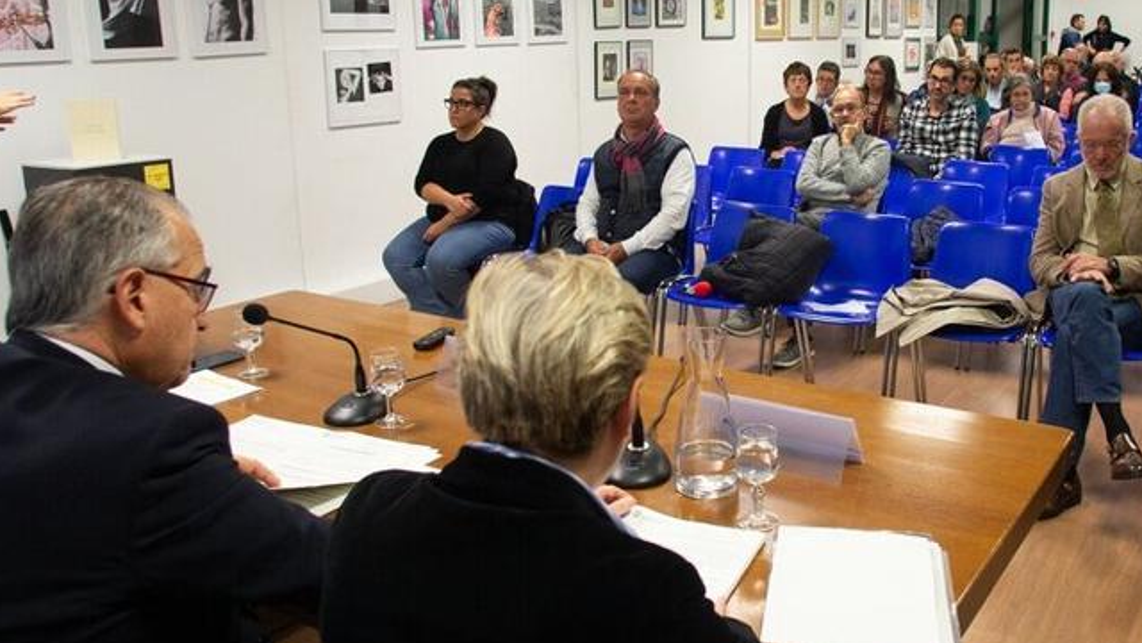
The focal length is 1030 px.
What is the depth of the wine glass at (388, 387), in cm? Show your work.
Endpoints: (384, 348), (396, 430)
Physical span ≈ 16.9 cm
Span in the image = √((396 - 384)² + (430 - 348)²) = 83 px
Depth = focal length · physical span / span in the image = 1030 · 16.9 / 83 = 209.7 cm
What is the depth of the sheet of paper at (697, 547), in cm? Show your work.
Endpoints: (631, 509), (742, 578)
Physical span ≈ 19.0 cm
Span in the image = √((742 - 631)² + (578 - 509)²) = 131 px
Depth = focal length · physical span / span in the image = 1030 · 19.0 / 131 = 149.4 cm
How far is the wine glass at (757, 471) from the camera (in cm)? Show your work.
Endpoints: (757, 423), (757, 531)
Physical span ≈ 17.0 cm
Span in the image = 531 - 423 = 108 px
Depth = focal length · physical span / span in the image = 1030 · 17.0 / 108 = 162.1 cm
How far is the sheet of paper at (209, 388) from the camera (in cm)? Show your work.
Endpoints: (169, 392), (260, 387)
Physical span ≈ 19.2 cm
Span in the image = √((260 - 169)² + (392 - 387)²) = 91 px
Depth = focal length · physical span / span in the image = 1030 · 19.2 / 91 = 217.3 cm
